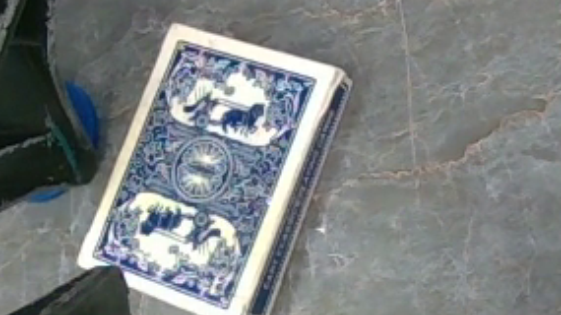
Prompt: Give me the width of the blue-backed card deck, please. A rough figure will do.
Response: 7 cm

